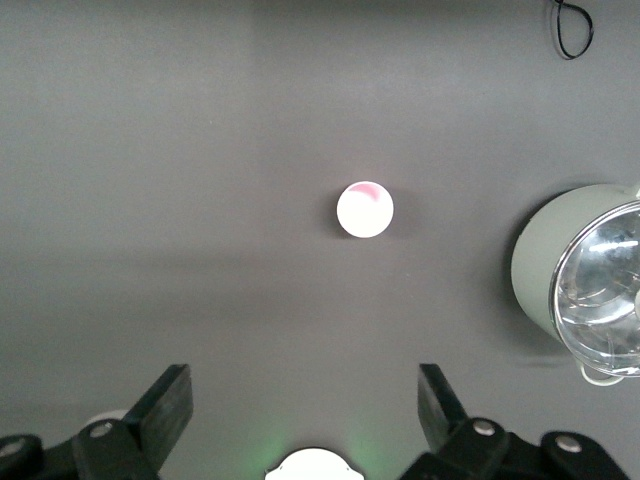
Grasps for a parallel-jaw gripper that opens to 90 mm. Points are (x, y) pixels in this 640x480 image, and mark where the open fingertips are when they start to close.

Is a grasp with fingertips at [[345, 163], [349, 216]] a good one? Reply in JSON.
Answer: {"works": false, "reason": "finger_hits_object"}

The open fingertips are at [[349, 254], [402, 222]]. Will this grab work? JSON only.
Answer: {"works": false, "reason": "slips"}

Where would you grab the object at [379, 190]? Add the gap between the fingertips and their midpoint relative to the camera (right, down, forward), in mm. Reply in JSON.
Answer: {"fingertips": [[336, 221], [391, 192]], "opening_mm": 90, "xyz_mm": [60, -50, 567]}

